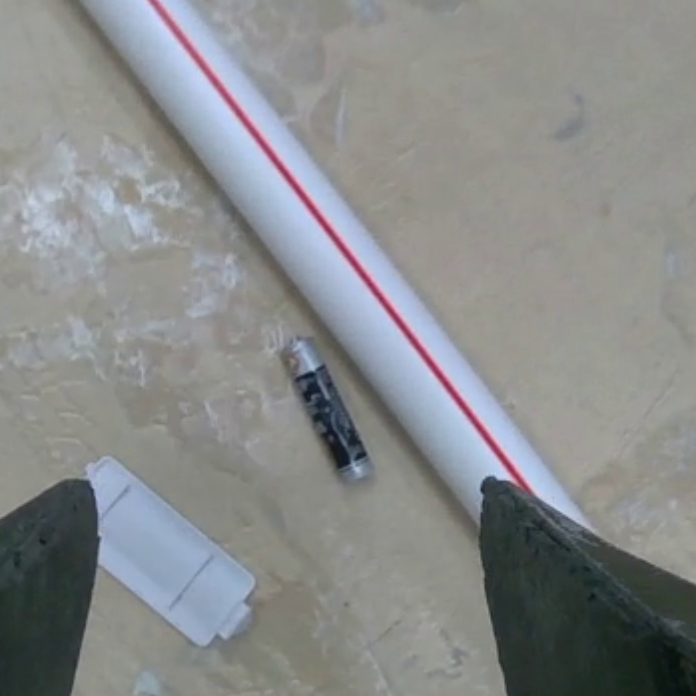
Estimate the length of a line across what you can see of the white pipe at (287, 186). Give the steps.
Real span ≈ 2.4 cm
Edge pixels: (246, 218), (316, 165)
Span in pixels = sqrt((316 - 246)^2 + (218 - 165)^2) = 88 px
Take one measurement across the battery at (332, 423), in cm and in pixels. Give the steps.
Real span ≈ 4.4 cm
Edge pixels: (293, 339), (359, 480)
Span in pixels = sqrt((359 - 293)^2 + (480 - 339)^2) = 156 px
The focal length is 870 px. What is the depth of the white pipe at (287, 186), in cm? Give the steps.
Depth = focal length * real span / span in pixels = 870 * 2.4 / 88 = 23.7 cm
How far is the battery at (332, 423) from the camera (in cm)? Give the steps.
Depth = focal length * real span / span in pixels = 870 * 4.4 / 156 = 24.5 cm
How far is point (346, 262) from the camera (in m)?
0.230
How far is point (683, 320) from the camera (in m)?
0.271
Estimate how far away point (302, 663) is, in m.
0.242
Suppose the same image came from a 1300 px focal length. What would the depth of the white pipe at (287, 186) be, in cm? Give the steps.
Depth = focal length * real span / span in pixels = 1300 * 2.4 / 88 = 35.5 cm
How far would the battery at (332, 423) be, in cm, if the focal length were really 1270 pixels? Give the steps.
Depth = focal length * real span / span in pixels = 1270 * 4.4 / 156 = 35.8 cm
